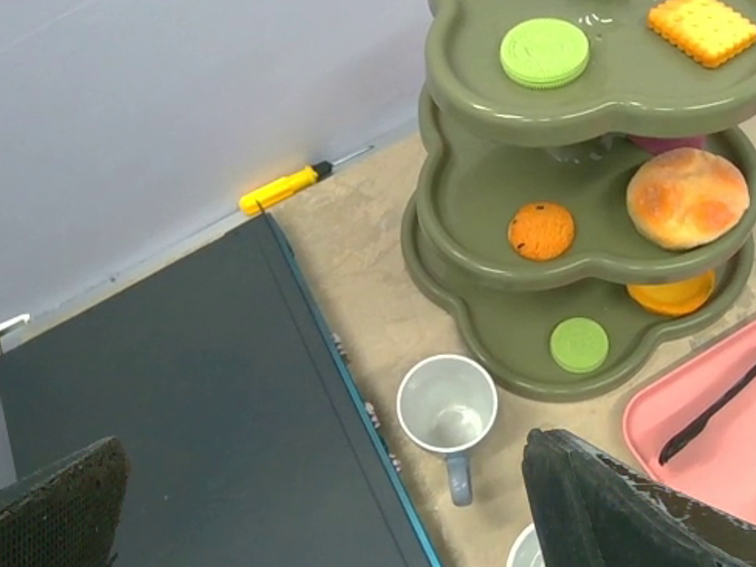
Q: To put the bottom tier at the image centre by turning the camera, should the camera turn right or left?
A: right
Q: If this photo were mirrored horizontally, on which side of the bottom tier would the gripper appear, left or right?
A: right
